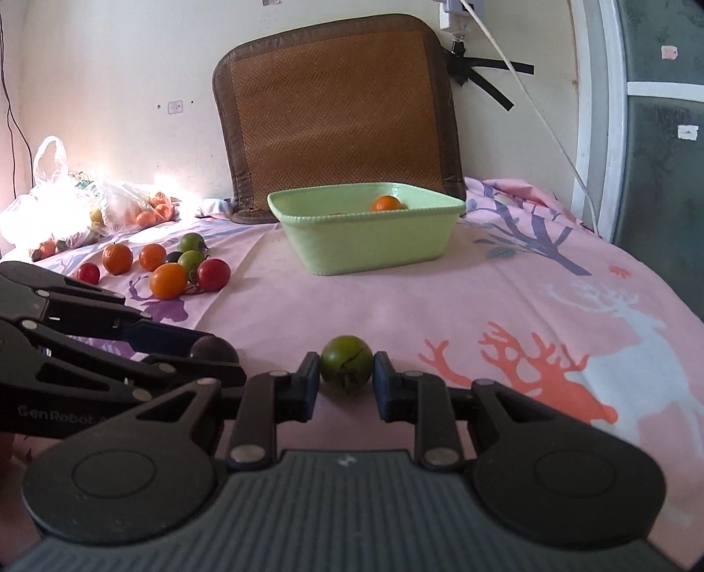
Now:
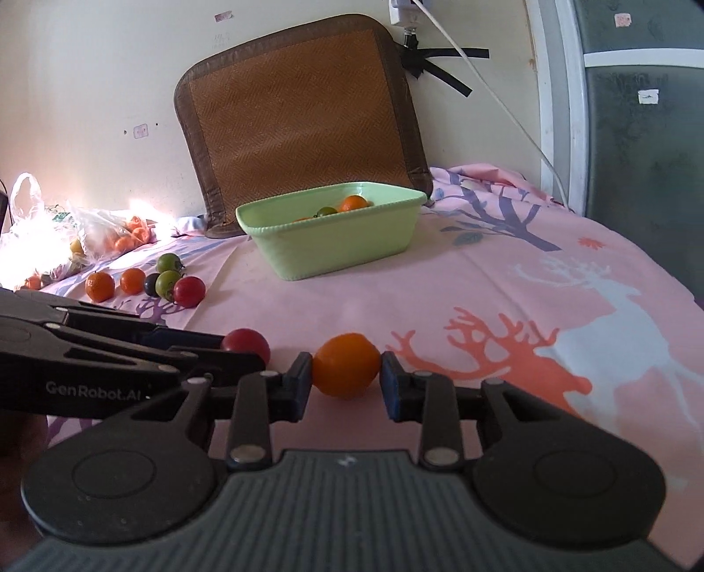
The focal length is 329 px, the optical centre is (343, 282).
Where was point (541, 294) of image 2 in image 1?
[572, 317]
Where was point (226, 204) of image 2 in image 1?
[255, 191]
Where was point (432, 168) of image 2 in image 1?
[467, 178]
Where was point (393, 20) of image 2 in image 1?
[442, 25]
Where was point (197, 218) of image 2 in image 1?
[223, 201]
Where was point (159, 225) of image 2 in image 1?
[183, 204]
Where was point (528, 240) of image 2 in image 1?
[559, 261]
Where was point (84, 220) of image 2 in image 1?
[107, 190]
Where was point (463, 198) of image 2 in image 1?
[495, 211]
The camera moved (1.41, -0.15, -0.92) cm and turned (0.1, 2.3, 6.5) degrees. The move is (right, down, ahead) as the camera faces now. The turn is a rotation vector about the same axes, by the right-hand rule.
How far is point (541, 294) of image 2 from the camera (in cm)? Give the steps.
Same point in image 1: (572, 317)
Lens distortion: too large to triangulate
Depth by eye ~ 21.1 cm
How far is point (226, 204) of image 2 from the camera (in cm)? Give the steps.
Same point in image 1: (255, 191)
Lens distortion: too large to triangulate
Depth by eye ~ 54.4 cm
